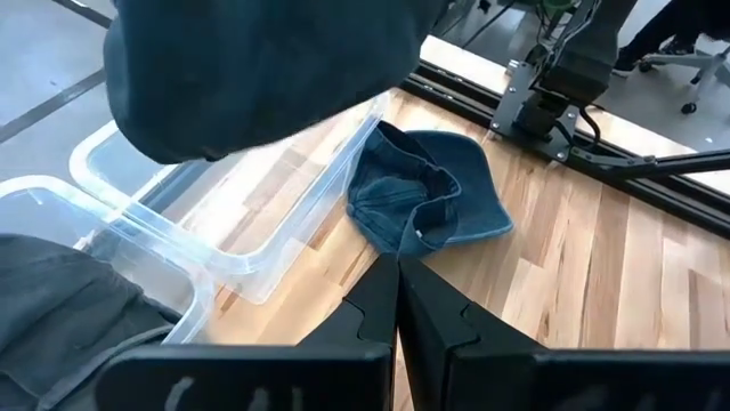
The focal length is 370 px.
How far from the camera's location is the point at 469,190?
507 mm

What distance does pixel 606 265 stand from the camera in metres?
0.492

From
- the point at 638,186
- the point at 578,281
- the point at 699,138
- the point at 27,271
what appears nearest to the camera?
the point at 27,271

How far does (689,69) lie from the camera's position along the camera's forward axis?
2.519m

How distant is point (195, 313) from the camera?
24.3cm

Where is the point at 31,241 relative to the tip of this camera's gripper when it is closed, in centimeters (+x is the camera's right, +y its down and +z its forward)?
(-25.2, 0.4, 15.4)

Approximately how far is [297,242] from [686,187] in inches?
23.48

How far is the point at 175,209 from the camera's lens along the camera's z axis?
0.443 metres

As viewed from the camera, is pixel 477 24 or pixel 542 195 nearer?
pixel 542 195

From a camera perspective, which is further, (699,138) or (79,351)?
(699,138)

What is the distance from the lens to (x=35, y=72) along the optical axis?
1.633 m

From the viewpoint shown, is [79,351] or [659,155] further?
[659,155]

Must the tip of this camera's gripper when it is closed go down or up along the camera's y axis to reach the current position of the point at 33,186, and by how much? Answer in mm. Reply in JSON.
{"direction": "up", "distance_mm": 36}

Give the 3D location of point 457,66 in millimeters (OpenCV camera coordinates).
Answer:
(167, -262, 680)

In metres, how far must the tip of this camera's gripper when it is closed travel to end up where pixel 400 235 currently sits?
0.341

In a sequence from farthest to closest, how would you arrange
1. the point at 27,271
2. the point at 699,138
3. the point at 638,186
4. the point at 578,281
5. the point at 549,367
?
the point at 699,138, the point at 638,186, the point at 578,281, the point at 27,271, the point at 549,367

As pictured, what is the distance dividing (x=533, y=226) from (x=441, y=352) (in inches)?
19.50

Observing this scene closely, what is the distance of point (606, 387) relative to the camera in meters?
0.036

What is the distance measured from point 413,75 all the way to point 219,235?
417 mm

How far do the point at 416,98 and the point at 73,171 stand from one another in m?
0.485

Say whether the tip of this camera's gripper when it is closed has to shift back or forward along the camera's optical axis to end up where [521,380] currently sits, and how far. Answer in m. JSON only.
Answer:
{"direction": "back", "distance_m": 0.070}

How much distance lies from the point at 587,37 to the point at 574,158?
0.182m

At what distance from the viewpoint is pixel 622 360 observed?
0.115 feet

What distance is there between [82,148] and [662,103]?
2886mm

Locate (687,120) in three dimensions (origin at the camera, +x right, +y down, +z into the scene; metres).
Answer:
(1.909, -0.528, 2.181)

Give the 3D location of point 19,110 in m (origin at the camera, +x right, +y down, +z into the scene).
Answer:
(-1.436, -0.408, 1.512)

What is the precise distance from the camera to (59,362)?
274mm
